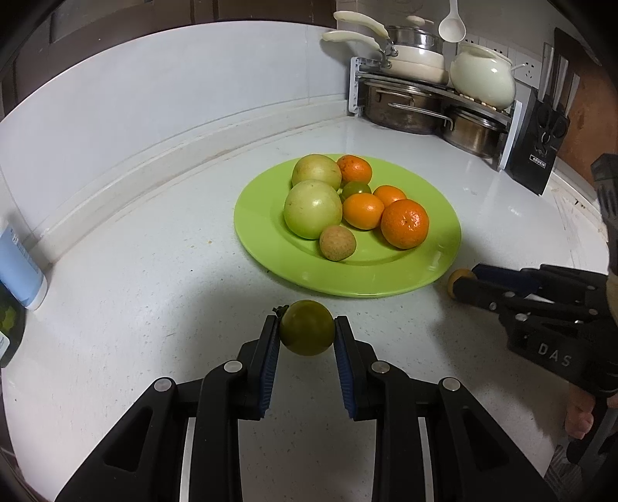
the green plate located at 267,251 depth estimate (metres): 0.174
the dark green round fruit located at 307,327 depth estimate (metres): 0.100
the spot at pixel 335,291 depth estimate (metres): 0.148
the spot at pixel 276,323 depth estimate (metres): 0.106
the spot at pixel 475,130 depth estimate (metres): 0.360
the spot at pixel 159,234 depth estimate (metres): 0.222
